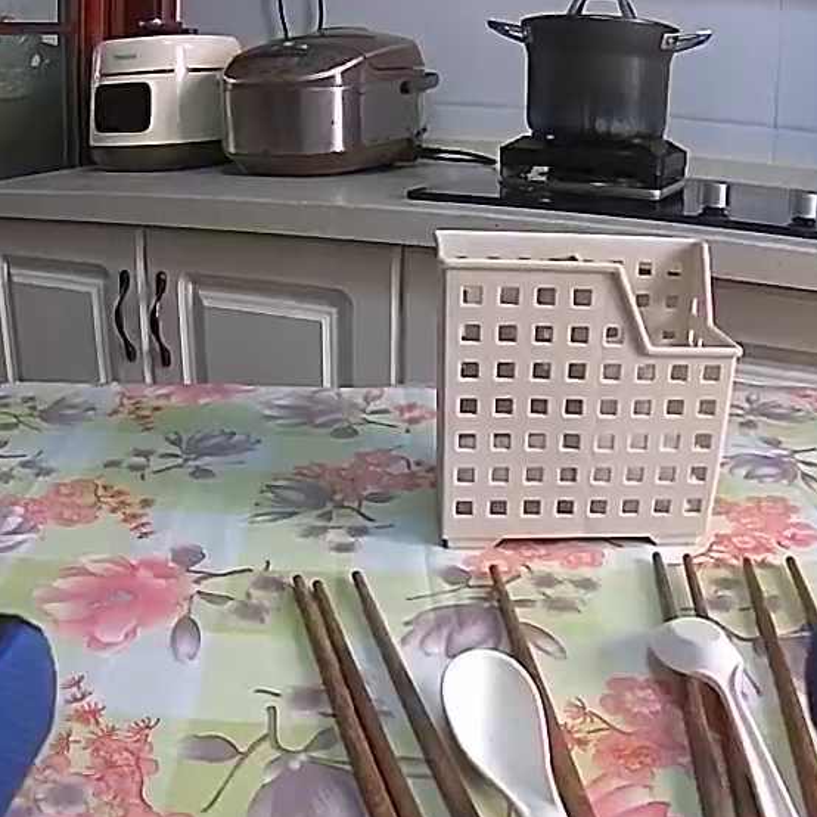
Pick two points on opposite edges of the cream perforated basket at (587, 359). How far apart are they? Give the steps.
Physical size ≈ 14.4 cm
Opposite edges: (440, 386), (730, 392)
Size in pixels = √((730 - 440)² + (392 - 386)²) = 290 px
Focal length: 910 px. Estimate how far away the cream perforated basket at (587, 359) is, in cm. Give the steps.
Distance from the camera = focal length · physical size / size in pixels = 910 · 14.4 / 290 = 45.2 cm
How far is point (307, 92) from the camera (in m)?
1.242
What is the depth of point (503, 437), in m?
0.444
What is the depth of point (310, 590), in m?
0.414
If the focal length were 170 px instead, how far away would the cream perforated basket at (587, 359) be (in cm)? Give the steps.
Distance from the camera = focal length · physical size / size in pixels = 170 · 14.4 / 290 = 8.4 cm
